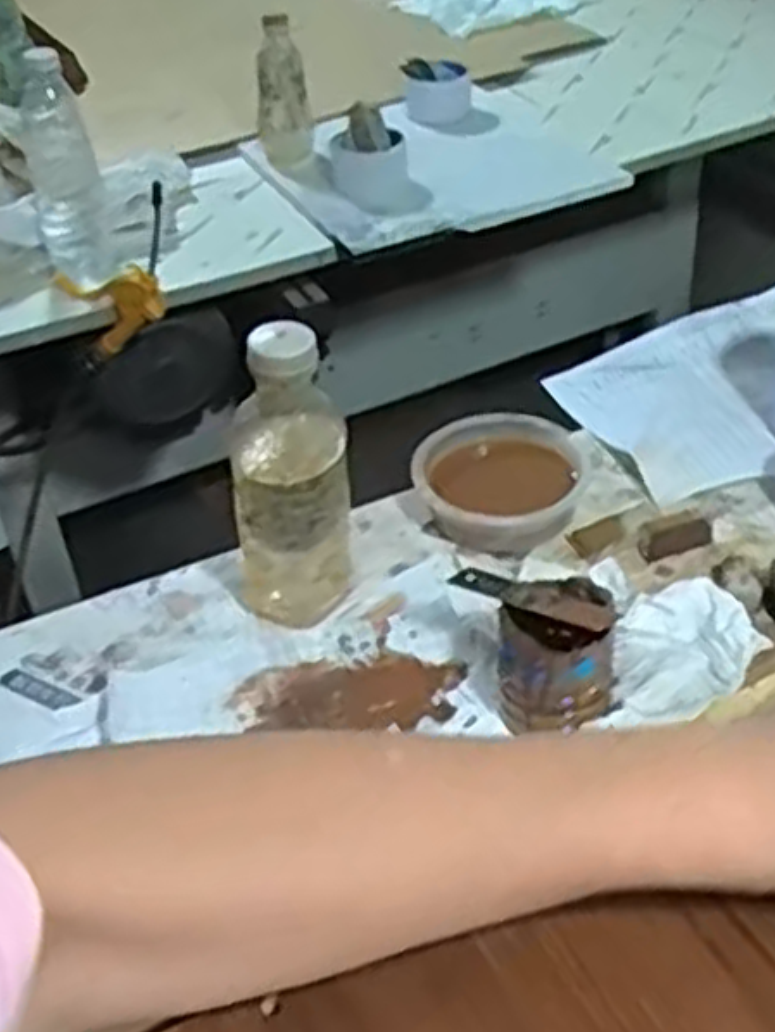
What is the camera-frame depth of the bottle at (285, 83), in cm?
133.6
